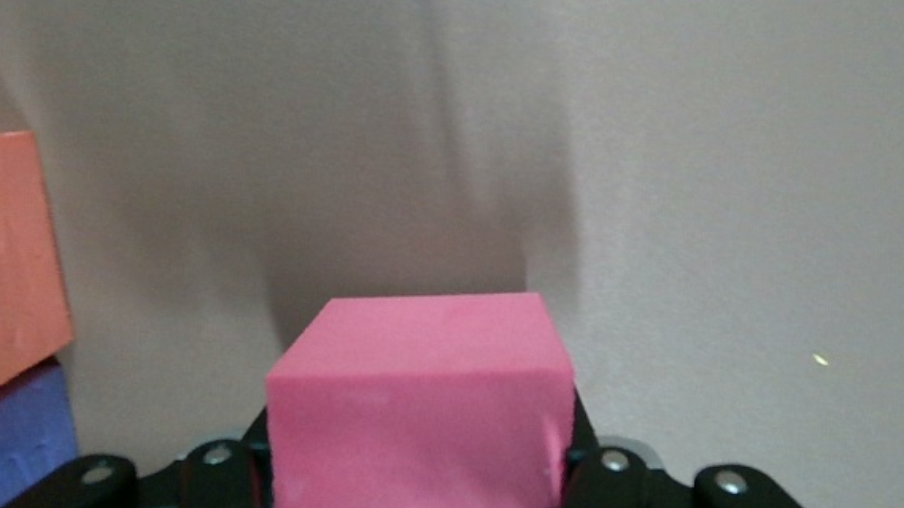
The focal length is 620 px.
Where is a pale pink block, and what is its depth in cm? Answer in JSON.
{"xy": [421, 411], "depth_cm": 11.4}
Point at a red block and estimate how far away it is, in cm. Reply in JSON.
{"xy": [11, 300], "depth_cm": 15.7}
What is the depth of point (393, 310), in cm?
15.7
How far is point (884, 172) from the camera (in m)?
0.182
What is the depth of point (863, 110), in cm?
18.0
